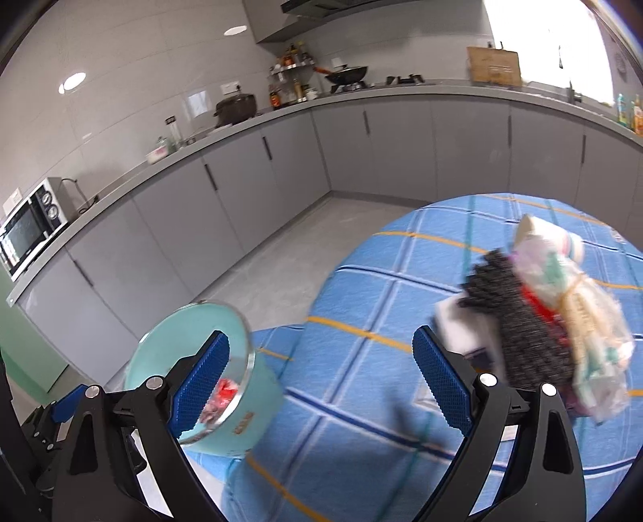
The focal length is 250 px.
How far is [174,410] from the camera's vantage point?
0.190 feet

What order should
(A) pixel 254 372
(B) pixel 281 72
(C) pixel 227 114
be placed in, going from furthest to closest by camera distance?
(B) pixel 281 72 → (C) pixel 227 114 → (A) pixel 254 372

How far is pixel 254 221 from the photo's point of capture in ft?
4.60

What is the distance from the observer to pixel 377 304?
24.1 centimetres

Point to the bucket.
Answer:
[225, 402]

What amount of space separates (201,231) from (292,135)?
0.82 m

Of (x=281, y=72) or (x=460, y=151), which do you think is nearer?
(x=460, y=151)

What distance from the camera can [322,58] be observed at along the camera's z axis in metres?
1.59

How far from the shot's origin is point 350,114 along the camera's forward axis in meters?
1.32

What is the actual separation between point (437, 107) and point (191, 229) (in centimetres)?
139.4

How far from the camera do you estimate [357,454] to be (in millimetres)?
134

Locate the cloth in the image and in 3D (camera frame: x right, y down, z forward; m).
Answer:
(362, 402), at (0.034, 0.106, 0.167)

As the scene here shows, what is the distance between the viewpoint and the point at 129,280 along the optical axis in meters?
0.90

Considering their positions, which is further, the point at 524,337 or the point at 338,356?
the point at 338,356

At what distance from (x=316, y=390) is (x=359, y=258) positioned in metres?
0.17

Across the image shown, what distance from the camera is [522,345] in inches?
4.30

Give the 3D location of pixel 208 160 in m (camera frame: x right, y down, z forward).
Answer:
(-0.543, -0.509, 1.067)

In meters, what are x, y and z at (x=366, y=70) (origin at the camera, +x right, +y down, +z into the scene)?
(0.330, -1.329, 1.301)

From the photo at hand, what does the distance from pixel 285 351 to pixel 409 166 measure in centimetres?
127.4
